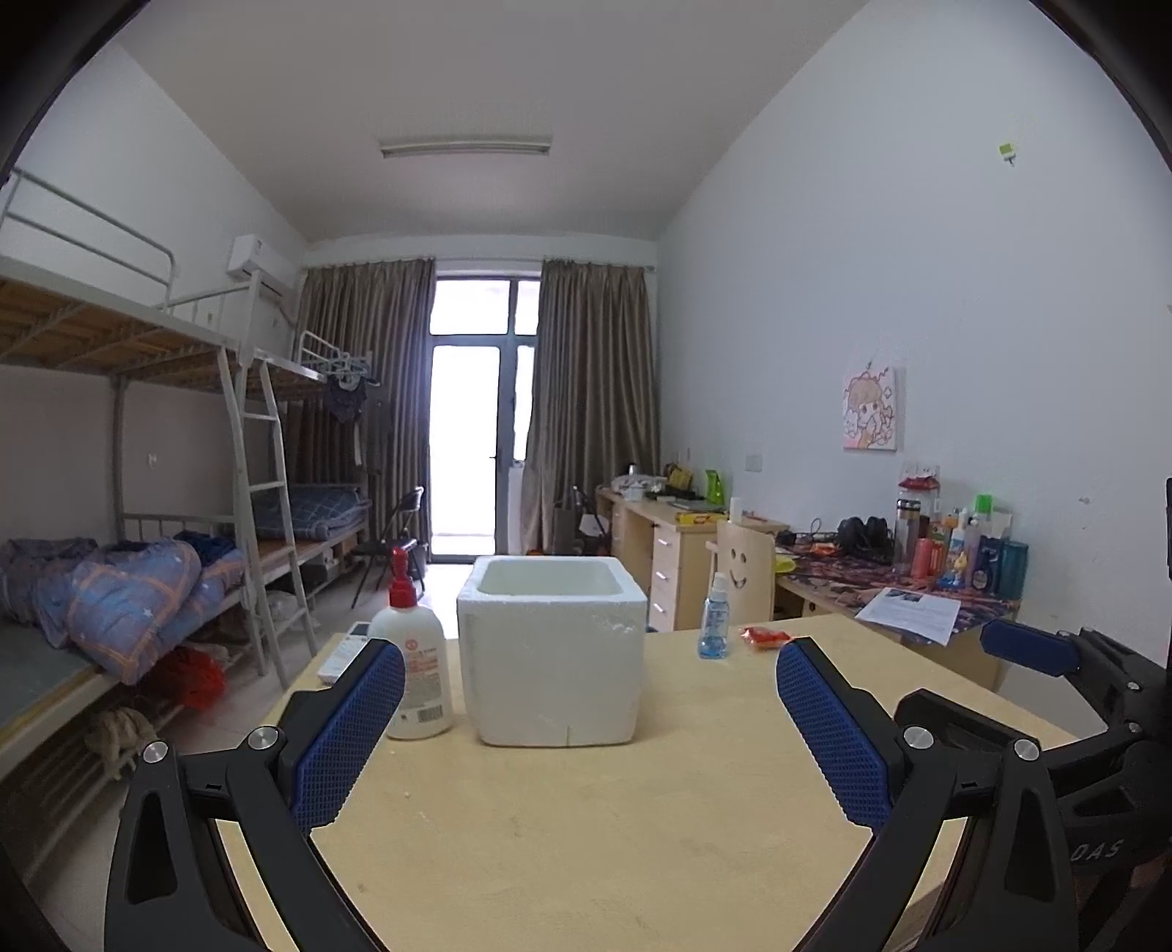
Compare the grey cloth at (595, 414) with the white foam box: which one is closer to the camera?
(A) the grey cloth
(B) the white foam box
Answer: B
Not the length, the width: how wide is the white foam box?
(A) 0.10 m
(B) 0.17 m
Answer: B
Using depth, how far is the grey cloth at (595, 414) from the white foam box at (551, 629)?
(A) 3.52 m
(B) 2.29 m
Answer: A
